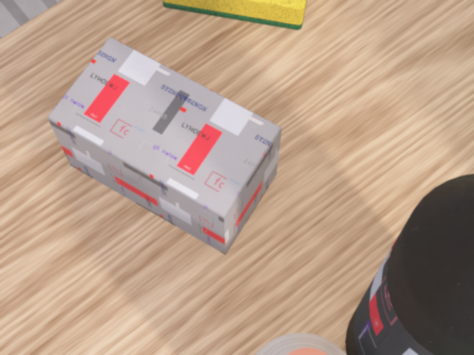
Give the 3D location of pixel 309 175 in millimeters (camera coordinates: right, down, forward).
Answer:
(50, -1, 537)

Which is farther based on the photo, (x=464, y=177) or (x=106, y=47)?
(x=106, y=47)

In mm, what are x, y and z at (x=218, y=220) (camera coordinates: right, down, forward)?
(-11, 25, 460)

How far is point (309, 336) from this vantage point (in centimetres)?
40.7

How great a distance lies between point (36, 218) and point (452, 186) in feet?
1.00

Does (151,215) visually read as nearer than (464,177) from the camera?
No

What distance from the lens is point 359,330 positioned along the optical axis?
434mm

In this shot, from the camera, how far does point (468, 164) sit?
0.54 m

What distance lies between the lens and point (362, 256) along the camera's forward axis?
515mm

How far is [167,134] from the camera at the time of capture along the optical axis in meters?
0.47

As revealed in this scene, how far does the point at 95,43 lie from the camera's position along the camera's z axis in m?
0.58

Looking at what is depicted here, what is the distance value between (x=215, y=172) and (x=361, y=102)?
151 millimetres

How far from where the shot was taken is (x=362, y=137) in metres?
0.55

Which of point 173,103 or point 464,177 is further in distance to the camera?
point 173,103

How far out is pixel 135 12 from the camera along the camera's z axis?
0.59m

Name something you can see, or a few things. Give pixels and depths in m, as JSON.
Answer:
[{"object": "box", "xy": [167, 143], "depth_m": 0.466}]

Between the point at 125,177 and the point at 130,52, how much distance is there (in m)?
0.08

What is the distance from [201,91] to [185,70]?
95 millimetres
